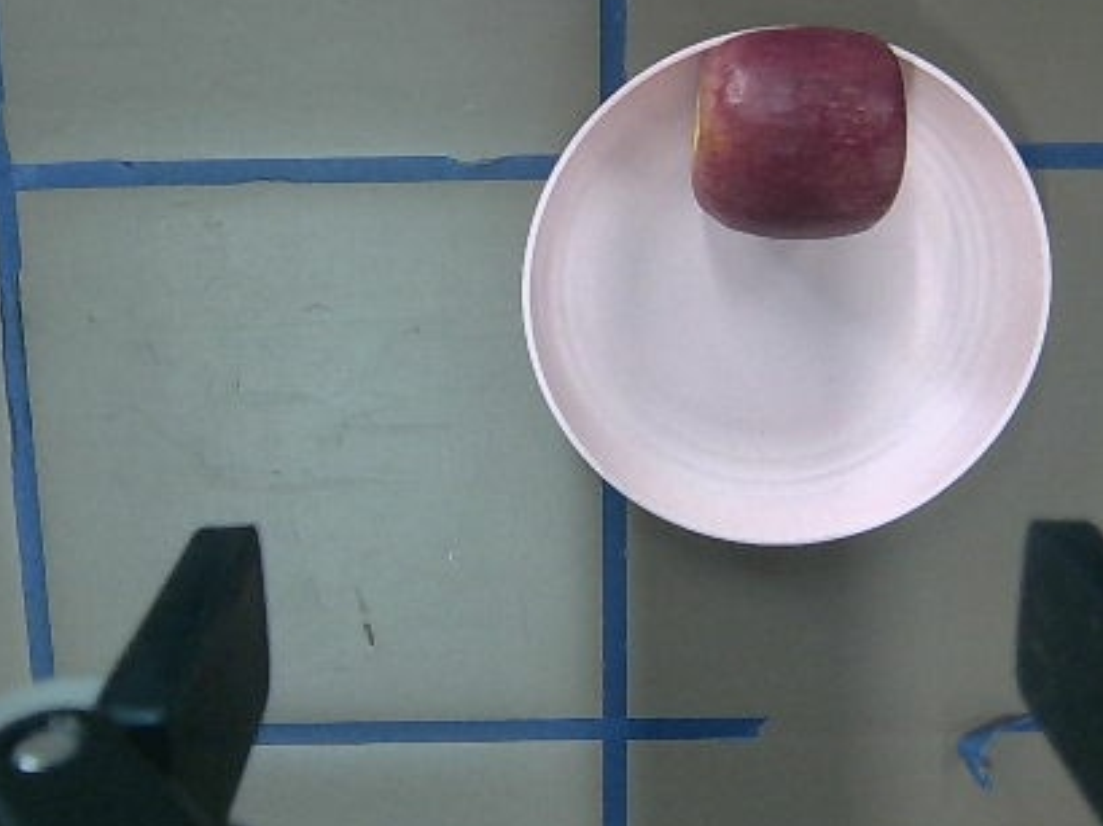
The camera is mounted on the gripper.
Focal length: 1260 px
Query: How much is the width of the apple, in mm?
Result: 70 mm
